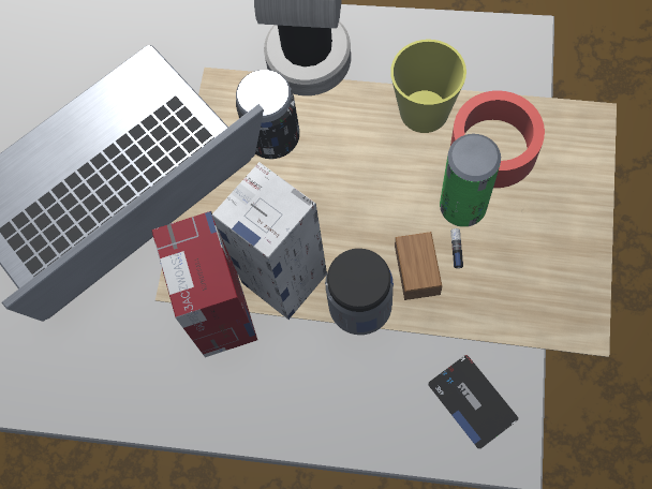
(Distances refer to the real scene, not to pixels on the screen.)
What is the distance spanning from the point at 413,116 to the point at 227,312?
12.78 inches

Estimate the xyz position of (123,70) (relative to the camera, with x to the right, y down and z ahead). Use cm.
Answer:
(-25.0, -21.5, 112.3)

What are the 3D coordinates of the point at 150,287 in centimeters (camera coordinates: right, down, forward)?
(-19.9, 4.9, 103.8)

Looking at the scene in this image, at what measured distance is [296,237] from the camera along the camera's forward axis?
2.794 ft

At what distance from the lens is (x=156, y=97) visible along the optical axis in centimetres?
110.7

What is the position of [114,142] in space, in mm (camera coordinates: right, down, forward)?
(-254, -123, 1089)

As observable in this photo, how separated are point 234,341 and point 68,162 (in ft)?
1.008

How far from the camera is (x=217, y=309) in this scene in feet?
2.851

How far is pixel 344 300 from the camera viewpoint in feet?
3.002

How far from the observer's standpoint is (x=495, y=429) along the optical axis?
0.965m

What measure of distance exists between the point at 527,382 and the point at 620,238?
79.8 centimetres

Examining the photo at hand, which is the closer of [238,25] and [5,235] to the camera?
[5,235]

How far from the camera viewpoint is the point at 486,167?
92.0cm

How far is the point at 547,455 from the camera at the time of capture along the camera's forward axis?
61.73 inches

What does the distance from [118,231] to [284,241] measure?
17.8 centimetres

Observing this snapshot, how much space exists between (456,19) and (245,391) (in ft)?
1.721

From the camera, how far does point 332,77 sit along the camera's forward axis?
1086mm

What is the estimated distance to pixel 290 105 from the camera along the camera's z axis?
1.006 meters

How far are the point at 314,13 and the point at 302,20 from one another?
0.70 inches
